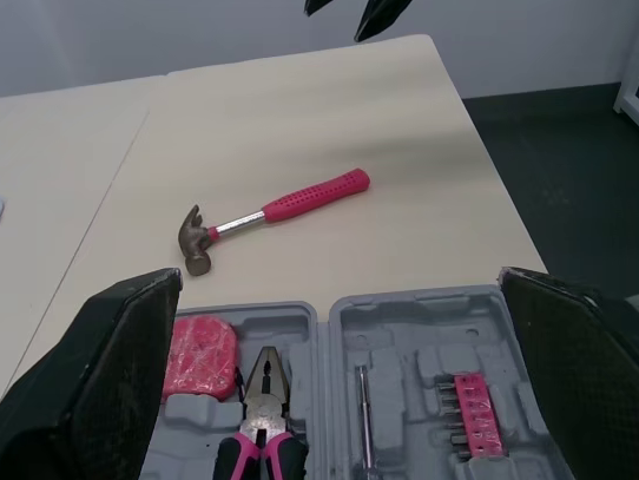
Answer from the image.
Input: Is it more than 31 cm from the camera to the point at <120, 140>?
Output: yep
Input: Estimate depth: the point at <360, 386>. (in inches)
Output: 10.8 in
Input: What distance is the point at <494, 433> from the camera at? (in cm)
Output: 24.2 cm
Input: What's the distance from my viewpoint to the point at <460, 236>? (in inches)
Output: 14.8 in
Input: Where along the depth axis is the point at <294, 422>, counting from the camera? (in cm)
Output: 26.2 cm
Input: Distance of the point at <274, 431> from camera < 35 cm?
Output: yep
